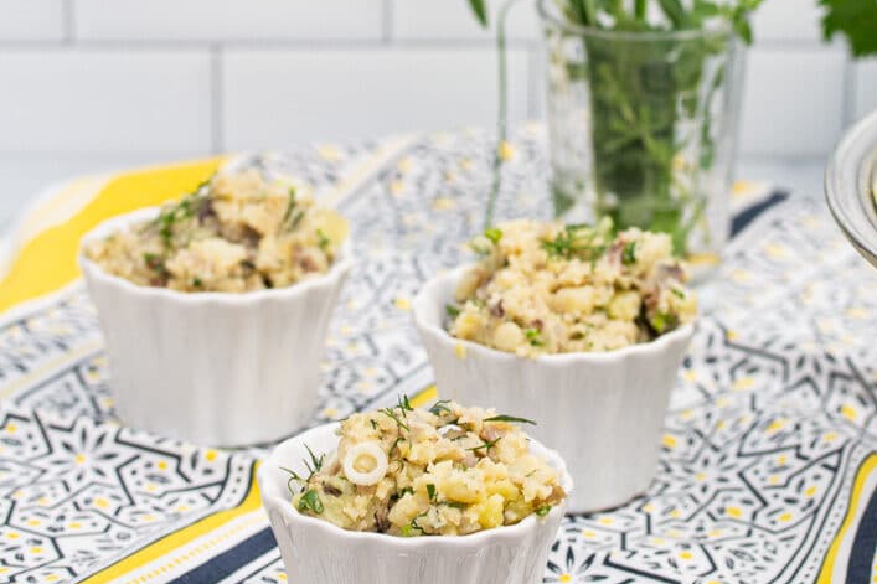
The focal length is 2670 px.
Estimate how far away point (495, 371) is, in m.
0.891
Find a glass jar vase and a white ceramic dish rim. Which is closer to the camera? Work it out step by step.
Glass jar vase: pixel (643, 127), depth ≈ 103.8 cm
White ceramic dish rim: pixel (383, 537), depth ≈ 77.5 cm
Depths: 77.5 < 103.8
Closer: white ceramic dish rim
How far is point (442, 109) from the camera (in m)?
1.255
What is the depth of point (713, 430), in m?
0.945
